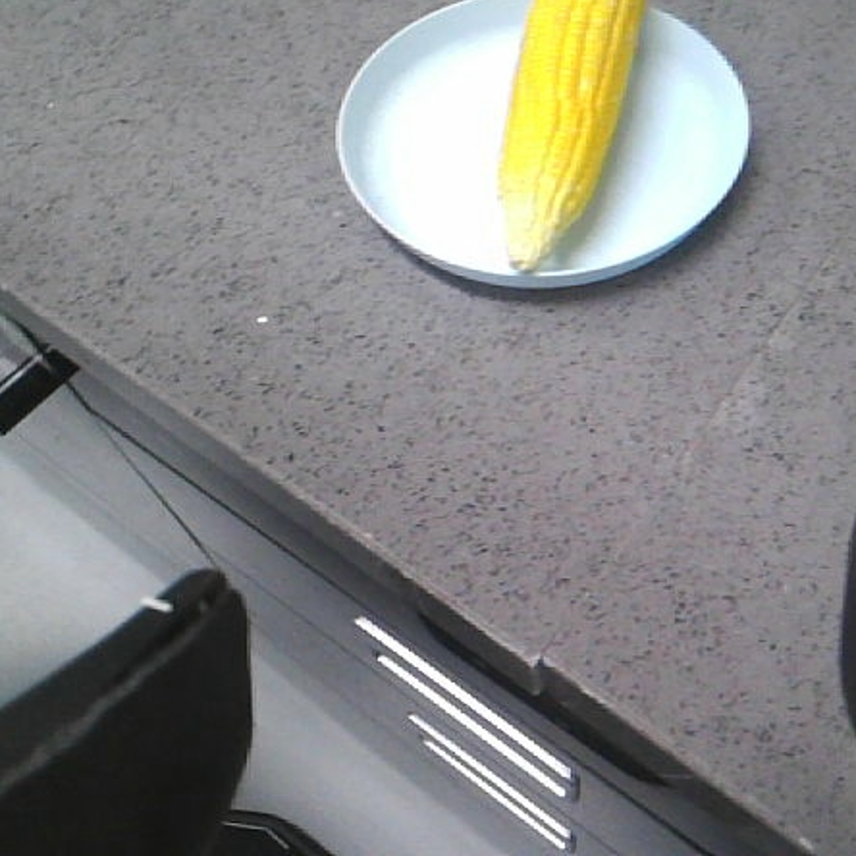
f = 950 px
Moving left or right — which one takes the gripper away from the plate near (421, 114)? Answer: Right.
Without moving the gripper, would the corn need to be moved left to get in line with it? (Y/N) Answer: Y.
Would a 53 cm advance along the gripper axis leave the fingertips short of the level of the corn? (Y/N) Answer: N.
